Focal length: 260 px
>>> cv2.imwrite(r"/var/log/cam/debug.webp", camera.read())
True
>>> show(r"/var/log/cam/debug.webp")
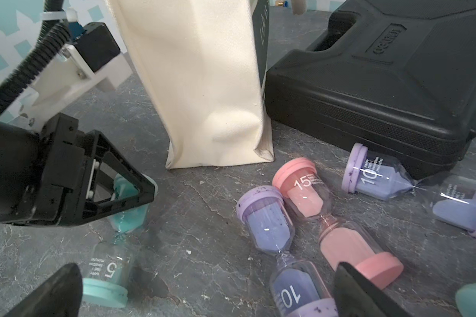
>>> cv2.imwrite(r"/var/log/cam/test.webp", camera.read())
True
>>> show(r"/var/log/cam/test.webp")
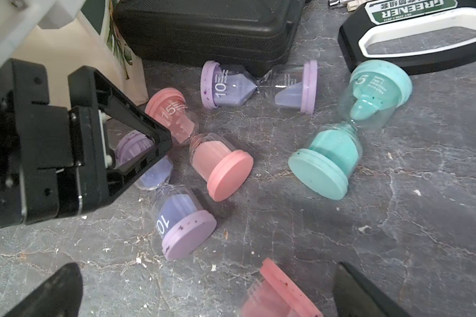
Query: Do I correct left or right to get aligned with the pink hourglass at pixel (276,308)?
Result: Right.
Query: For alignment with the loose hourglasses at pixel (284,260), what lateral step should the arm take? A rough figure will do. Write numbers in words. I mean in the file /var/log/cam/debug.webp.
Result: Six centimetres to the right.
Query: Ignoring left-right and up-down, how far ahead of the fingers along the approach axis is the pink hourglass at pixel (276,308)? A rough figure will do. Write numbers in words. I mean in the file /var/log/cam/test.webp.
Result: Three centimetres.
